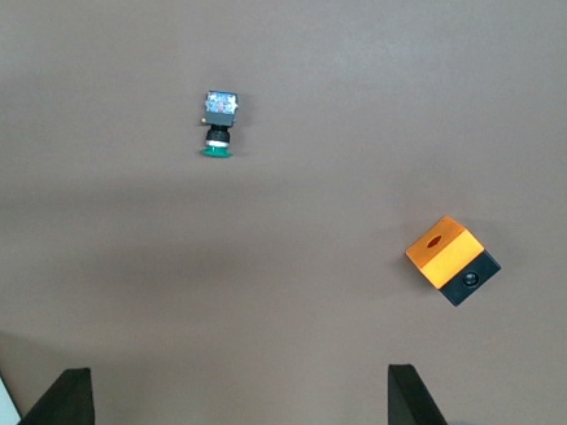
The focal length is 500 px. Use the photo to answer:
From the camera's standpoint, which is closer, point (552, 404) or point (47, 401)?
point (47, 401)

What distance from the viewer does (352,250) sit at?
0.661 m

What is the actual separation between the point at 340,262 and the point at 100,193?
32.5cm

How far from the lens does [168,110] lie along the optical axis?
0.622 metres

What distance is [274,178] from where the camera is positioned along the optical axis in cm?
64.0

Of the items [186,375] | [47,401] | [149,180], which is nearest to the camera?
[47,401]

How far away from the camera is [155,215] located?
652 mm

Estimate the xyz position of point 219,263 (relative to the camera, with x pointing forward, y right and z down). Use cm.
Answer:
(66.6, -8.4, 6.7)

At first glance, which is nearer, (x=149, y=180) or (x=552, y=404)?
(x=149, y=180)

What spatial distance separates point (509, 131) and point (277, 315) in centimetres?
38.1

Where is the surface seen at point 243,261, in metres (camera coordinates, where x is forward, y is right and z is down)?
(0.665, -0.053, 0.064)

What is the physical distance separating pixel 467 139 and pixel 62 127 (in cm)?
51.1

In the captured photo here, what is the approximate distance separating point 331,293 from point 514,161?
0.288m

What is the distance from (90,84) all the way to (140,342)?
0.350m

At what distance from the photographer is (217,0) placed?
59.2 cm

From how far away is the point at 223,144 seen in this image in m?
0.605

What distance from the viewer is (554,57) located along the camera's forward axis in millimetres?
604

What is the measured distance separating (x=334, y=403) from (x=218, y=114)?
0.428 meters

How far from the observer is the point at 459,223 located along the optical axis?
651mm

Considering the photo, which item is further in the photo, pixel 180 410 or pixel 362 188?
pixel 180 410

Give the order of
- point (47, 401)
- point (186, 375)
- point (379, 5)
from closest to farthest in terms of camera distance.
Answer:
point (47, 401) < point (379, 5) < point (186, 375)

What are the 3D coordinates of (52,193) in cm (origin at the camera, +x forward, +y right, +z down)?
(64.5, -30.1, -2.5)

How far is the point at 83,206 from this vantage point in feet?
2.130
